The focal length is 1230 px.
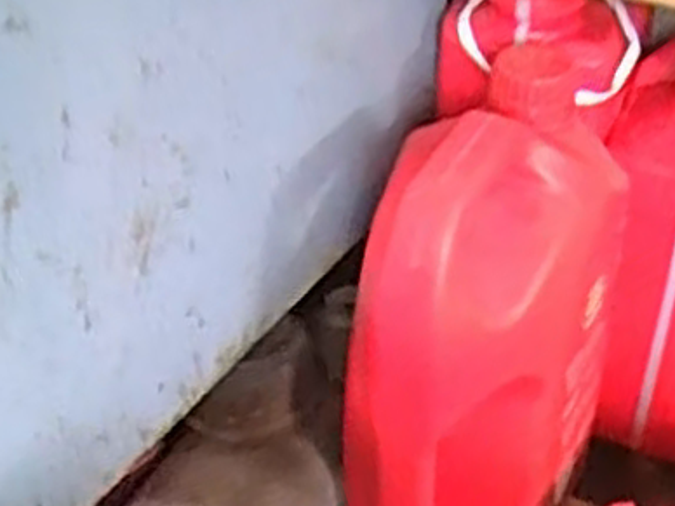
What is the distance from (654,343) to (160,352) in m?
0.330

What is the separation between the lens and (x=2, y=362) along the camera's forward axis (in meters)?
0.445

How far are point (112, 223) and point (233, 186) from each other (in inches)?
3.53

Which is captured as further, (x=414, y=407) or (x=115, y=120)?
(x=414, y=407)

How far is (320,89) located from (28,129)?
8.34 inches

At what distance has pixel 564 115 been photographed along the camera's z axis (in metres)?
0.638

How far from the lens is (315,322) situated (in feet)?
2.415

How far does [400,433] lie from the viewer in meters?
0.582

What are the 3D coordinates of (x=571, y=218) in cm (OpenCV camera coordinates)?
(11.4, -1.7, 59.6)

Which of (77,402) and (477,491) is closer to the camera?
(77,402)

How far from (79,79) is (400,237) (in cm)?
15.9

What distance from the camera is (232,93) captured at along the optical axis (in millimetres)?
535

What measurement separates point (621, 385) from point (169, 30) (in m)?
0.401

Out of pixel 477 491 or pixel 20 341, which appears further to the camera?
pixel 477 491

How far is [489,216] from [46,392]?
21.2 cm

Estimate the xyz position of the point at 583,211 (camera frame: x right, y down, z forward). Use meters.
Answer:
(0.122, -0.021, 0.605)

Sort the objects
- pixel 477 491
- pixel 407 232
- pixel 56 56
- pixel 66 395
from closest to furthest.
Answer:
pixel 56 56, pixel 66 395, pixel 407 232, pixel 477 491

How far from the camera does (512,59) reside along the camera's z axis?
63.3cm

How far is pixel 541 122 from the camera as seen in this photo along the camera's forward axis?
629 mm

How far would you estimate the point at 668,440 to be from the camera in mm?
769

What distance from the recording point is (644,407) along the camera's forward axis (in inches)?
29.94

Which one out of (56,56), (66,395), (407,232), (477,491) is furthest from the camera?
(477,491)

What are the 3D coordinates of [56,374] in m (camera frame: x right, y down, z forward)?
(-0.107, 0.046, 0.473)
